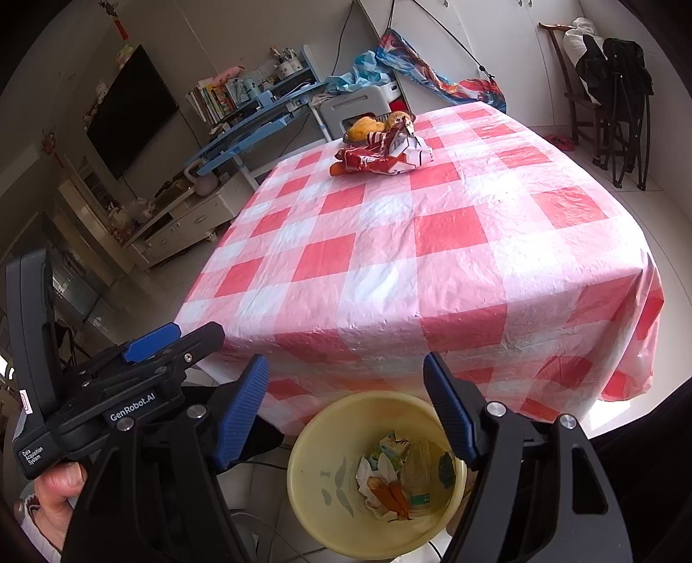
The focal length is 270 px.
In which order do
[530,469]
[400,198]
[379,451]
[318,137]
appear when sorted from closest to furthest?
[530,469] < [400,198] < [379,451] < [318,137]

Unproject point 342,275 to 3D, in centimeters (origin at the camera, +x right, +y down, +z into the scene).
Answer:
(-0.3, -1.3, 21.3)

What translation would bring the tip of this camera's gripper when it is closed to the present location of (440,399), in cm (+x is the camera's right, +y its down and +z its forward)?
(3.4, 0.4, -4.0)

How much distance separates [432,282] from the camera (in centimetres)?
16.9

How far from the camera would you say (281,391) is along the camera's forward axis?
0.331m

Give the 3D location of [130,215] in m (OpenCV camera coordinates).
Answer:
(-2.008, -0.706, 1.798)

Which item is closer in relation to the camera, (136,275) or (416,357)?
(416,357)

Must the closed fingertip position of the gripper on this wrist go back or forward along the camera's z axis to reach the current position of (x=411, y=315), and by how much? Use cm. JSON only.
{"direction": "forward", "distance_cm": 3.3}

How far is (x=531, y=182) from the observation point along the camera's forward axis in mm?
190

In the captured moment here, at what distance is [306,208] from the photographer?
1.098 feet

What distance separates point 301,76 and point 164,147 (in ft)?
4.215

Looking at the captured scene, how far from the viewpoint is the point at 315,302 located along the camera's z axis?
8.01 inches

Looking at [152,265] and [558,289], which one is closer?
[558,289]

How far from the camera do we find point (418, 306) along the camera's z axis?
0.534 ft

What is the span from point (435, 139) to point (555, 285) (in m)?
0.308

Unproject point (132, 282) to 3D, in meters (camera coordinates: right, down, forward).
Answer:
(-2.507, -0.099, 2.386)

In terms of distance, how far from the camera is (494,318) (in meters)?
0.146

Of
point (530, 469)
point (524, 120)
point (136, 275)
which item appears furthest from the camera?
point (136, 275)

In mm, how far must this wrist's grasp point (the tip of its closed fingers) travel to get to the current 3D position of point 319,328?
62

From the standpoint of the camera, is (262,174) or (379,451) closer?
(379,451)

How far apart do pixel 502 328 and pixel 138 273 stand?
3.450 meters

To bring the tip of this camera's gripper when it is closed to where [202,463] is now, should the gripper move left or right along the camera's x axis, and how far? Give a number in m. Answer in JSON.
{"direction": "left", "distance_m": 0.039}

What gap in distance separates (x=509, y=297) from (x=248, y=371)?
0.476 ft

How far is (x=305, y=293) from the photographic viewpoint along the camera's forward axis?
0.707ft

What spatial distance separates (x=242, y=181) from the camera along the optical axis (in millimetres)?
1535

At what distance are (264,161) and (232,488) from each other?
173.3cm

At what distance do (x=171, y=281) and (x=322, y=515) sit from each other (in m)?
1.941
